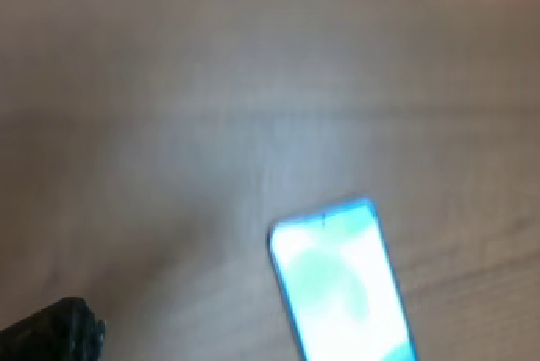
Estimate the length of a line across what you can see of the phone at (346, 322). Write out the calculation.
Real size ≈ 7.4 cm
Edge pixels: (297, 337), (402, 307)
Size in pixels = √((402 − 297)² + (337 − 307)²) = 109 px
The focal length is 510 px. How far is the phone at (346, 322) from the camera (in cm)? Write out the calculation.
Depth = focal length × real size / size in pixels = 510 × 7.4 / 109 = 34.6 cm
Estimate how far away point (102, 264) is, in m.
0.298
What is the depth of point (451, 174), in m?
0.380
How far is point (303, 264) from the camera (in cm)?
32.8
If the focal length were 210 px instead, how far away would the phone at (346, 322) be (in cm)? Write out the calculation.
Depth = focal length × real size / size in pixels = 210 × 7.4 / 109 = 14.3 cm
